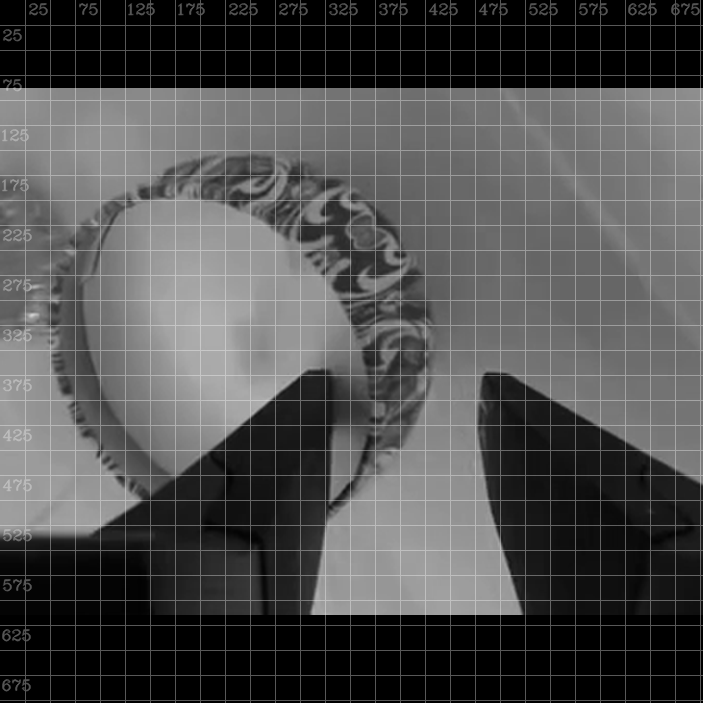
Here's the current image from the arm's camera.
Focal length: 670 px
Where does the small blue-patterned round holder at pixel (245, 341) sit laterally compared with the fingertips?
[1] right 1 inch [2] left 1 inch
[2]
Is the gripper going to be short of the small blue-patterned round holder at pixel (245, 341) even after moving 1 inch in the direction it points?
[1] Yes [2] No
[2]
